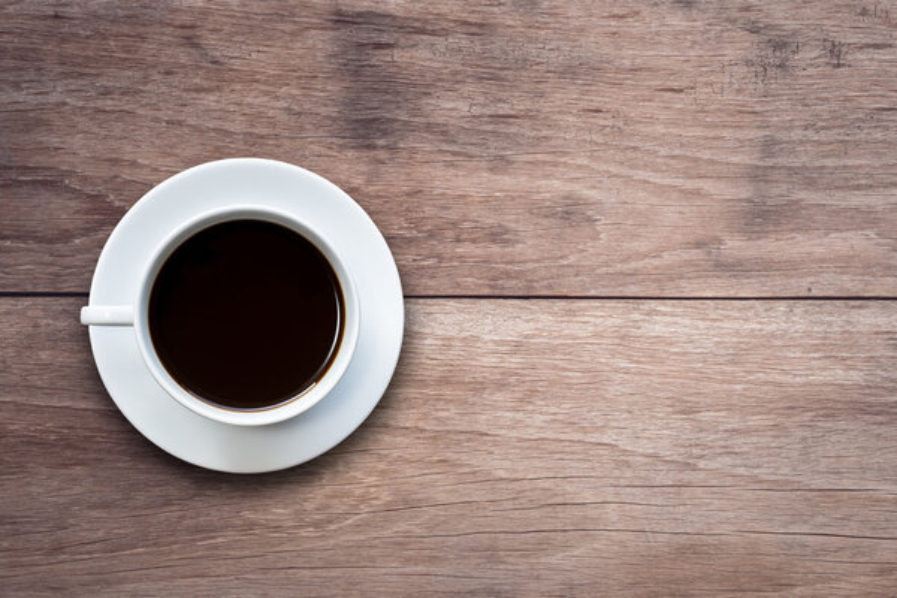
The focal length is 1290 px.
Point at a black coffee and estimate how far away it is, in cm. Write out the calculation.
Pixel: (245, 314)
Opposite edges: (150, 316), (341, 313)
Apparent size = √((341 - 150)² + (316 - 313)²) = 191 px
Real size ≈ 8.7 cm
Distance = focal length · real size / apparent size = 1290 · 8.7 / 191 = 58.8 cm
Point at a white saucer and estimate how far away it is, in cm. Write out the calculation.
Pixel: (356, 257)
Opposite edges: (230, 470), (269, 162)
Apparent size = √((269 - 230)² + (470 - 162)²) = 310 px
Real size ≈ 14.4 cm
Distance = focal length · real size / apparent size = 1290 · 14.4 / 310 = 59.9 cm
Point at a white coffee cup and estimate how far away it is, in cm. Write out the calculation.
Pixel: (183, 393)
Opposite edges: (84, 307), (356, 334)
Apparent size = √((356 - 84)² + (334 - 307)²) = 273 px
Real size ≈ 12.0 cm
Distance = focal length · real size / apparent size = 1290 · 12.0 / 273 = 56.7 cm
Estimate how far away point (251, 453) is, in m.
0.602
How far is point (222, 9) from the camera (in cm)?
62.0
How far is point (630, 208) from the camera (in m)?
0.630
